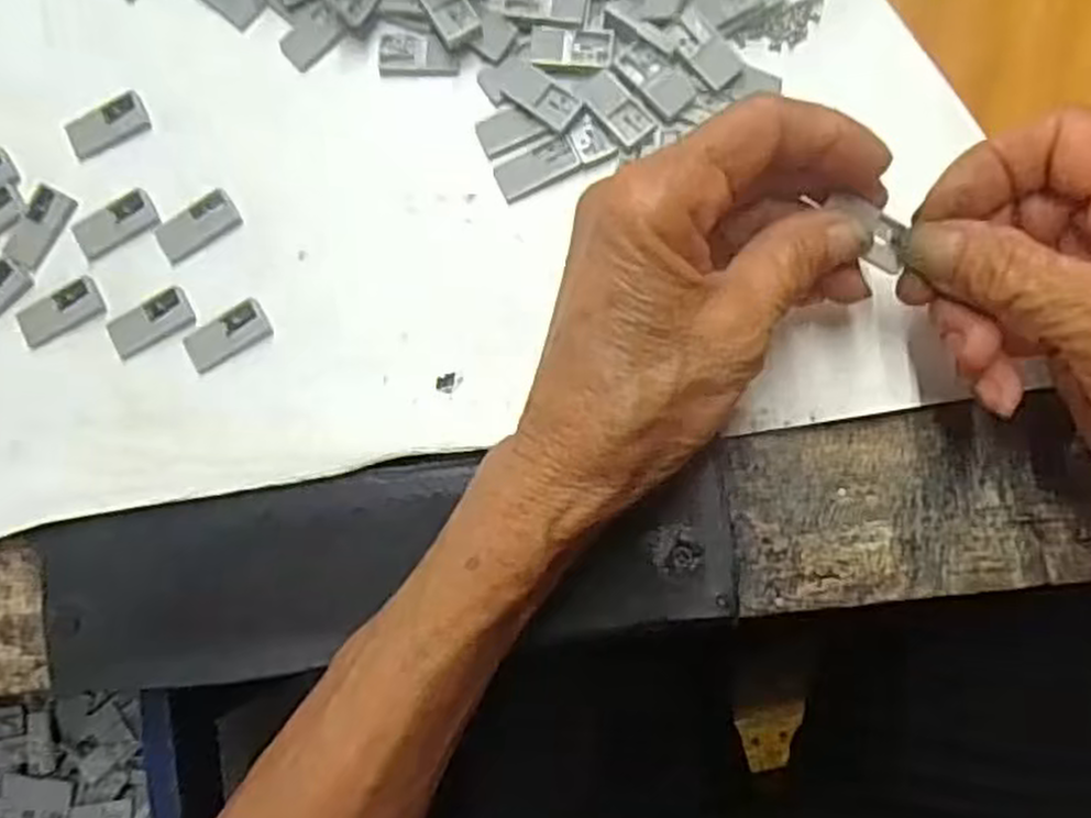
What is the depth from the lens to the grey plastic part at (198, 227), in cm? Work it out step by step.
Edges: (161, 249), (233, 203)
Actual size parallel to the image plane ≈ 2.9 cm
Size in the image = sqrt((233 - 161)^2 + (249 - 203)^2) = 85 px
Focal length ≈ 880 px
Depth = focal length * actual size / size in the image = 880 * 2.9 / 85 = 30.0 cm
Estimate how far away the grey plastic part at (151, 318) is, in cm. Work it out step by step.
Edges: (112, 343), (189, 302)
Actual size parallel to the image plane ≈ 2.9 cm
Size in the image = sqrt((189 - 112)^2 + (343 - 302)^2) = 87 px
Depth = focal length * actual size / size in the image = 880 * 2.9 / 87 = 29.3 cm
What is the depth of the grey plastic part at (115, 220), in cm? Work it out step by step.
Edges: (79, 245), (152, 203)
Actual size parallel to the image plane ≈ 2.9 cm
Size in the image = sqrt((152 - 79)^2 + (245 - 203)^2) = 84 px
Depth = focal length * actual size / size in the image = 880 * 2.9 / 84 = 30.4 cm
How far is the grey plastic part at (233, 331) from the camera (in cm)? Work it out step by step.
Edges: (190, 358), (265, 314)
Actual size parallel to the image plane ≈ 2.9 cm
Size in the image = sqrt((265 - 190)^2 + (358 - 314)^2) = 87 px
Depth = focal length * actual size / size in the image = 880 * 2.9 / 87 = 29.3 cm
